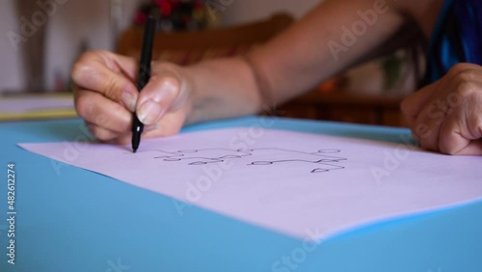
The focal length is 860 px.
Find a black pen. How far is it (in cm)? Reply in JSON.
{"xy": [144, 76], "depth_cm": 77.8}
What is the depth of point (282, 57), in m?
1.01
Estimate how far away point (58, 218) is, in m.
0.55
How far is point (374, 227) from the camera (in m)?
0.50
